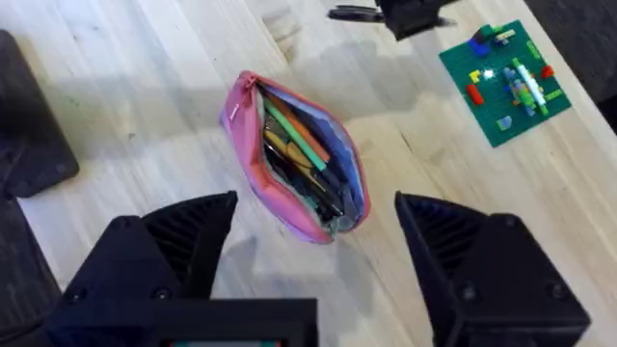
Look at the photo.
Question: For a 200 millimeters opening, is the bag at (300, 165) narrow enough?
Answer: Yes.

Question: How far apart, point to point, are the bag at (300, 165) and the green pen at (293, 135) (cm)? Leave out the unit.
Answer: 3.7

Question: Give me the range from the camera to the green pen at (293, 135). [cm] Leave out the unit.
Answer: 41.5

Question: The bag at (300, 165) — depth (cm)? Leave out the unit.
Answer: 42.2

